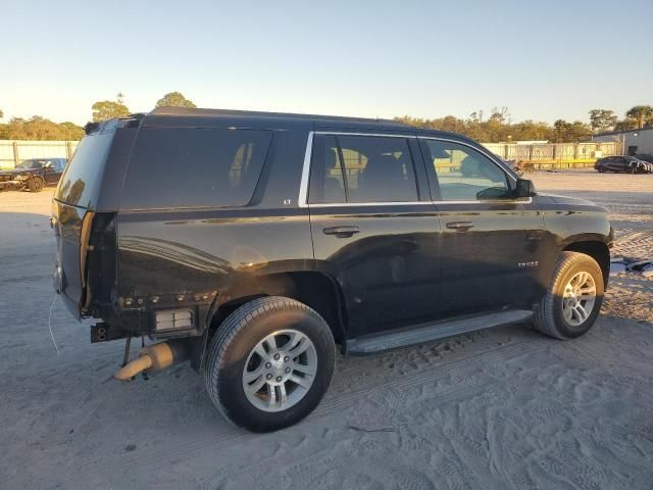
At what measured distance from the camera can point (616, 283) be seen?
7246mm

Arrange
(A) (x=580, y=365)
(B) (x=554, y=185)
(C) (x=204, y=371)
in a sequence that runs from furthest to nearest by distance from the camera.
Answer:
1. (B) (x=554, y=185)
2. (A) (x=580, y=365)
3. (C) (x=204, y=371)

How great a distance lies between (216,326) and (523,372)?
2.61 metres

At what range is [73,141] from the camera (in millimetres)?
37438

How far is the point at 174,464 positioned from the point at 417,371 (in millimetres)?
2170

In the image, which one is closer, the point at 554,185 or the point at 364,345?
the point at 364,345

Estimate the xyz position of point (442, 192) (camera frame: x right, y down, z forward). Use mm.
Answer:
(947, -430, 4289)

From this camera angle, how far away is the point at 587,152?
178 feet

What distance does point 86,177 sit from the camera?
11.1 ft

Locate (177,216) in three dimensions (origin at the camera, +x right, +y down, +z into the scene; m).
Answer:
(-0.91, -0.17, 3.19)

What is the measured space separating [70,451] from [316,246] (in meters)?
2.03

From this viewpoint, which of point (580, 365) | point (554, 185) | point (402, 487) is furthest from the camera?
point (554, 185)

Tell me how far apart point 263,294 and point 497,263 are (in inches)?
81.9

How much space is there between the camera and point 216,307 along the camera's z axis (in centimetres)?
341

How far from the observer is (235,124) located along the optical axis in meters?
3.54

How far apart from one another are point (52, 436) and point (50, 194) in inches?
845

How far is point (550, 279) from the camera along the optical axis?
4.95 metres

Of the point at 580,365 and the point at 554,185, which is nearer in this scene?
the point at 580,365

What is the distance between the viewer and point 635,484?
2.94 meters

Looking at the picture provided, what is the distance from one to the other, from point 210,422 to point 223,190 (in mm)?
1625

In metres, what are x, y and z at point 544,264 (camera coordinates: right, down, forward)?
(2.00, 0.18, 4.82)

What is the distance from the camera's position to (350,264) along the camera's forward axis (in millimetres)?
3754
